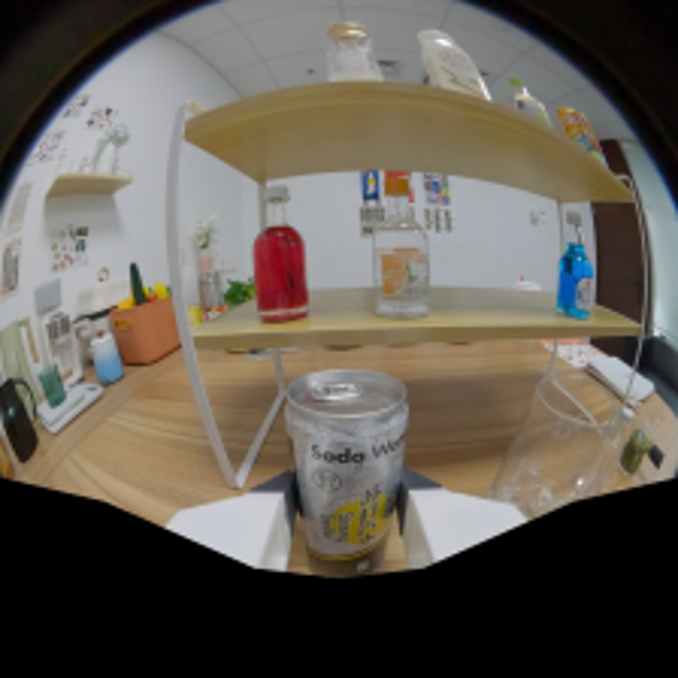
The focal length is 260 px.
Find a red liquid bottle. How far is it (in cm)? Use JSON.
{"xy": [279, 258], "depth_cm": 16.9}
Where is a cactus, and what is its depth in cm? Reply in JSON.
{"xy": [137, 283], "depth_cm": 46.9}
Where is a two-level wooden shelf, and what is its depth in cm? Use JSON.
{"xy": [410, 319], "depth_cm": 17.1}
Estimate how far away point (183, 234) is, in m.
1.127
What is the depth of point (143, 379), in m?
0.455
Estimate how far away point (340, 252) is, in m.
1.883
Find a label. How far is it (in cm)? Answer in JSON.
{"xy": [401, 270], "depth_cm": 16.1}
